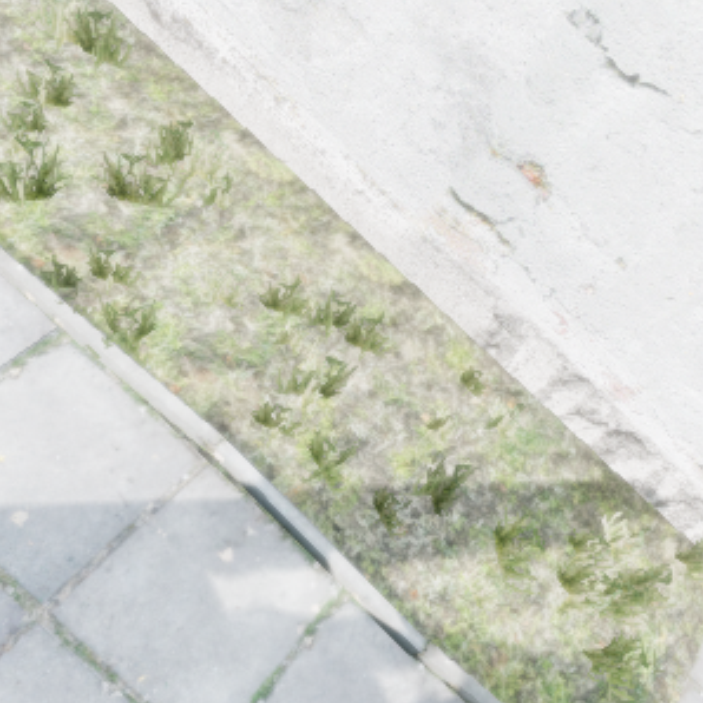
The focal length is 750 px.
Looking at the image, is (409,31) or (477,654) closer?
(409,31)

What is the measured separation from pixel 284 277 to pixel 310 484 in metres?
1.32

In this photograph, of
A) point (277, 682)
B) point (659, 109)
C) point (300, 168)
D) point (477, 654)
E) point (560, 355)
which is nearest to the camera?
point (659, 109)

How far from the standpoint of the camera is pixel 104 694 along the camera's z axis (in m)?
3.62

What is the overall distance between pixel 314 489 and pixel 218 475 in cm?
52

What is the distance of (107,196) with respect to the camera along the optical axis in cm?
469

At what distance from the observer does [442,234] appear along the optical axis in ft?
15.1

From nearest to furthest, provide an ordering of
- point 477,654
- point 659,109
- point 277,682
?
point 659,109 → point 277,682 → point 477,654

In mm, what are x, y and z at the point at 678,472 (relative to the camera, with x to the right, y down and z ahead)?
(2083, 772, 4541)

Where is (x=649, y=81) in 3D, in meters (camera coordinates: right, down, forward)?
(1.32, -1.20, 3.14)

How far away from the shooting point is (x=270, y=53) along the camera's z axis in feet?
15.2

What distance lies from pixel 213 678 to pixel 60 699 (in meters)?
0.64

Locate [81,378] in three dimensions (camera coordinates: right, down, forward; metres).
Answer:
(-1.35, 0.13, 4.19)

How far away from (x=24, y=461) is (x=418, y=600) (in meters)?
2.11

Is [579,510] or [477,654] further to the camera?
[579,510]

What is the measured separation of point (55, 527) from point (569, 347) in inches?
114

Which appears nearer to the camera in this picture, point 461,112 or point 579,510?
point 461,112

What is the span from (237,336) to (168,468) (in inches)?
33.9

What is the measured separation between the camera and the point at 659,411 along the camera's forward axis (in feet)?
14.2

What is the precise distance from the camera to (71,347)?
4.25m

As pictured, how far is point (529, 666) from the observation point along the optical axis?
13.8 ft

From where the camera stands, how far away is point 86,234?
4552mm

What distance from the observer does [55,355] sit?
13.8 feet
